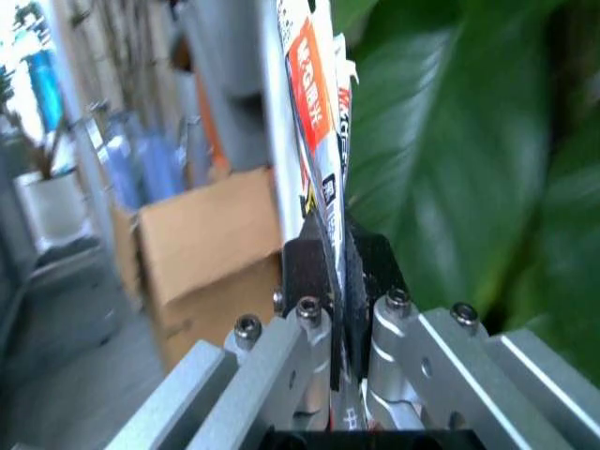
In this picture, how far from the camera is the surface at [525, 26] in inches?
About 8.6 in.
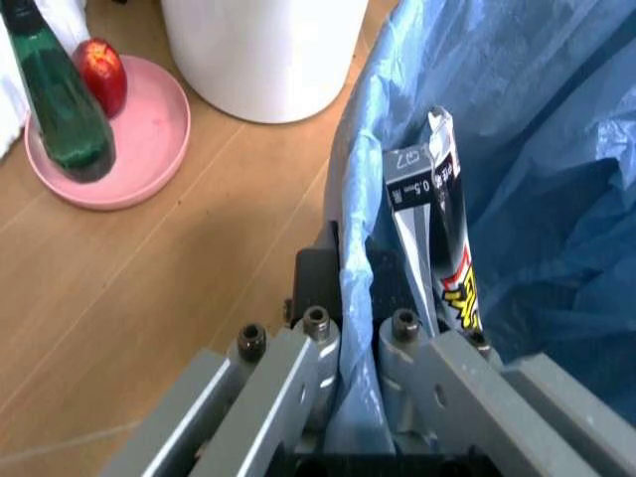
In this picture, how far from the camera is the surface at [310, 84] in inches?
About 20.7 in.
